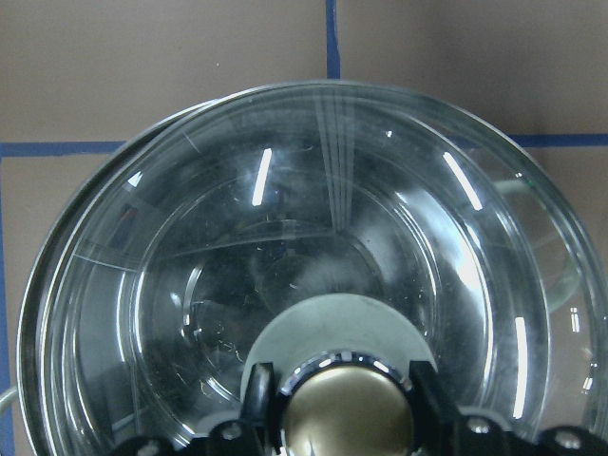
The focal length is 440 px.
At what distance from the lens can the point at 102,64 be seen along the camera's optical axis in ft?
1.029

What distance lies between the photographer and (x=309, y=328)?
161 mm

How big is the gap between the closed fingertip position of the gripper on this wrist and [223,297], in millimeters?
88

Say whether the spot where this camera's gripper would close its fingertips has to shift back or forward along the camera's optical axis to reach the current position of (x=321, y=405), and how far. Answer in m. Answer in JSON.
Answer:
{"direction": "back", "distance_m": 0.028}

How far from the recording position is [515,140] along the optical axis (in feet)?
1.119

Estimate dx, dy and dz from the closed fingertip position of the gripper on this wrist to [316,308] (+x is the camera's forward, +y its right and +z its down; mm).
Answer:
(7, -9, -28)

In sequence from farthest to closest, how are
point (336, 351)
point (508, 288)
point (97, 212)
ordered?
point (508, 288) → point (97, 212) → point (336, 351)

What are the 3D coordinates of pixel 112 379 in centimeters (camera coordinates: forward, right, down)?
(20.5, -9.1, 7.1)

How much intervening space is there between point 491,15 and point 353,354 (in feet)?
1.015

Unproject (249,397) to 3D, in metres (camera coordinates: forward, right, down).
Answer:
(0.131, -0.017, 0.051)

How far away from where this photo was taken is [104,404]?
0.200m

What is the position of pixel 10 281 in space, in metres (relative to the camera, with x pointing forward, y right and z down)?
(0.315, -0.214, 0.039)

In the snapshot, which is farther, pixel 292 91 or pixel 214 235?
pixel 214 235

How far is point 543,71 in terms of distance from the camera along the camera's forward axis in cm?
34.1

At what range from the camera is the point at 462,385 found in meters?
0.216

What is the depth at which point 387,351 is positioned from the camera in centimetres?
15.3

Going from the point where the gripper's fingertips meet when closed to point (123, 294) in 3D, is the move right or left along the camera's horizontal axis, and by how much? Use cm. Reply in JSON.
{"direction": "left", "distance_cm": 9.9}

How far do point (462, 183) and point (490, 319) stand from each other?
67mm

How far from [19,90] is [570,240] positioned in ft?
1.171

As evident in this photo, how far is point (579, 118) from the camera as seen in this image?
345 mm

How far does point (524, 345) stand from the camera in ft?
0.667

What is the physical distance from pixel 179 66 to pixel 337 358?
0.260m

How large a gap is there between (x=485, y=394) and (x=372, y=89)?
0.501 ft

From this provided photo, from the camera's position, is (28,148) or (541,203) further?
(28,148)

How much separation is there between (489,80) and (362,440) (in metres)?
0.299

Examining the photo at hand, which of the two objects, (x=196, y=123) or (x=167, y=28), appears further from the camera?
(x=167, y=28)

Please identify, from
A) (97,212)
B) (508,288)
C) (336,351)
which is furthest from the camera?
(508,288)
